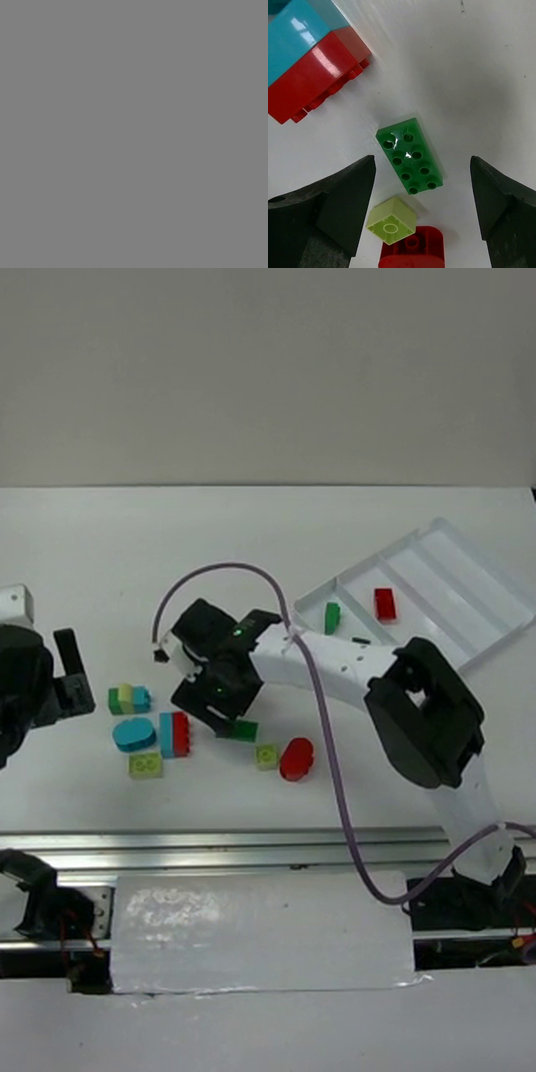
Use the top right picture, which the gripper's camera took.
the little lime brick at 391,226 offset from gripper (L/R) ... Left: 29 mm
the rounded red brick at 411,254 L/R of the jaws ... Left
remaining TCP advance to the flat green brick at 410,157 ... 12 mm
